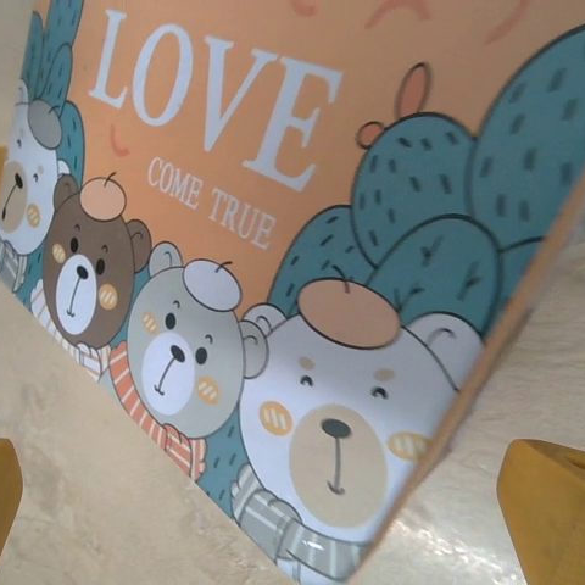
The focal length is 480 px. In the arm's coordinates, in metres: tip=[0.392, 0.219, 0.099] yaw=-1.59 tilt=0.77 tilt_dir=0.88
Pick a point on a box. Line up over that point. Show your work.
Box: at (288, 218)
Spot straight below the gripper: (292, 457)
Gap right in the picture ≈ 0.001 m
Gap up in the picture ≈ 0.051 m
Picture right, in the arm's axes = (cos(yaw), sin(yaw)) = (cos(-1.59), sin(-1.59)) = (-0.019, -1.000)
Picture up, in the arm's axes = (-sin(yaw), cos(yaw)) = (1.000, -0.019)
Move = gap right · picture right + gap up · picture up = 0.001 · (-0.019, -1.000) + 0.051 · (1.000, -0.019) = (0.051, -0.002) m
New position = tip + move = (0.392, 0.219) + (0.051, -0.002) = (0.443, 0.217) m
Distance to move = √(0.051² + (-0.002)²) = 0.051 m
Lined up to begin with (within 0.02 m)? 0.051 ≥ 0.02, so no
